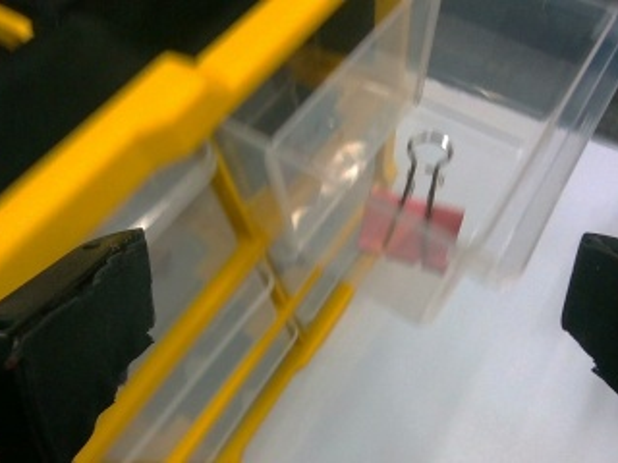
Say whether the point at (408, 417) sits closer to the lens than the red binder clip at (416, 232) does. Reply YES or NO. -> NO
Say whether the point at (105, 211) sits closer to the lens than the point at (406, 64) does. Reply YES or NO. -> YES
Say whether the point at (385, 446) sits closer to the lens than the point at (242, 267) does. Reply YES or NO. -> NO
